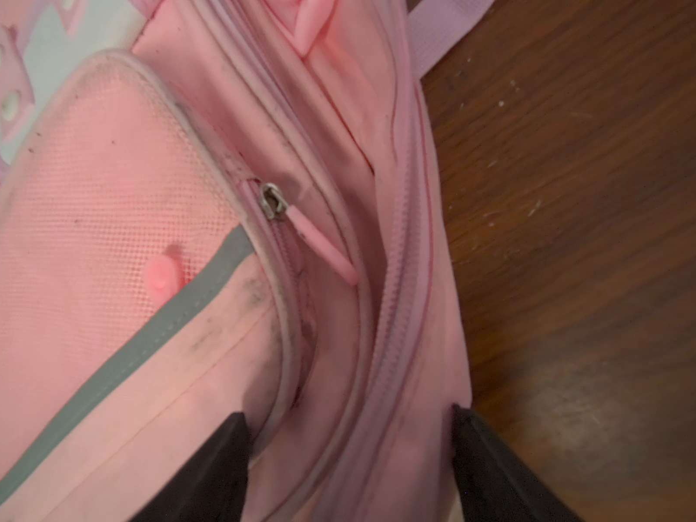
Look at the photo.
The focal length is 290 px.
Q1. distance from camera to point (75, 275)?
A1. Its depth is about 11 centimeters.

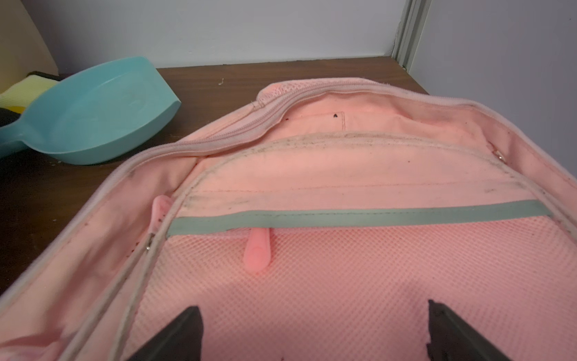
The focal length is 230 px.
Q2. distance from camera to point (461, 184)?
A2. Its depth is about 16 centimeters.

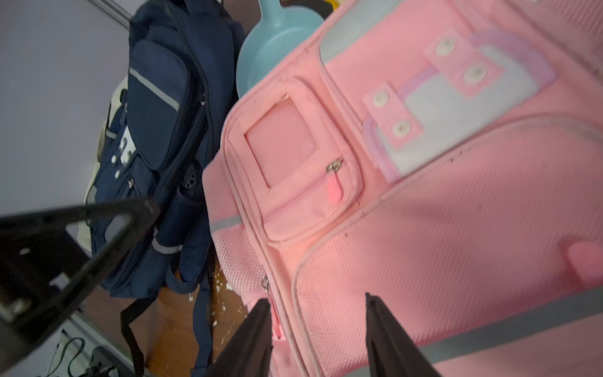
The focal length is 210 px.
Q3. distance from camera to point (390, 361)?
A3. Its depth is about 6 centimeters.

